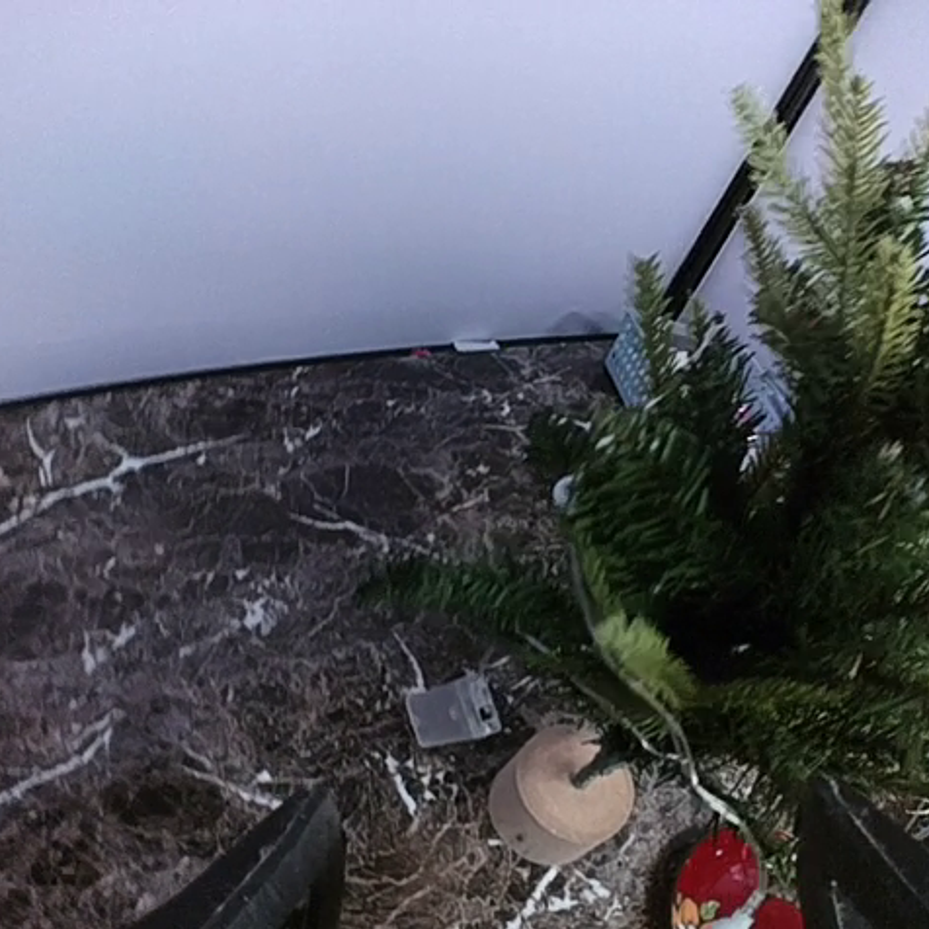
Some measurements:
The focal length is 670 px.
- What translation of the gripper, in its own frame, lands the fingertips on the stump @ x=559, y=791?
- 0.1 centimeters left, 22.3 centimeters down, 18.5 centimeters forward.
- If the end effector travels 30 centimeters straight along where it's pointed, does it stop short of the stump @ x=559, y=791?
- No.
